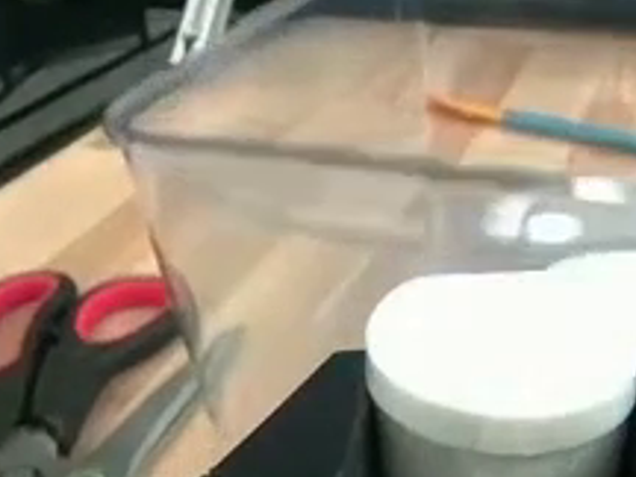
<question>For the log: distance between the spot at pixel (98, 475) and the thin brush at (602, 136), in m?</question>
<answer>About 0.276 metres</answer>
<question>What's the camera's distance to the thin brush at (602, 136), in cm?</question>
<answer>About 42.9 centimetres</answer>
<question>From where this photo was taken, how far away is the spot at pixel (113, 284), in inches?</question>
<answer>About 13.0 inches</answer>
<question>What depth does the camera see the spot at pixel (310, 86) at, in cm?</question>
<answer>About 30.2 centimetres</answer>
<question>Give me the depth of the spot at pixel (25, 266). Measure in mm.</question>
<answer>About 370 millimetres</answer>
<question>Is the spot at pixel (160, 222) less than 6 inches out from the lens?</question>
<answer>No</answer>
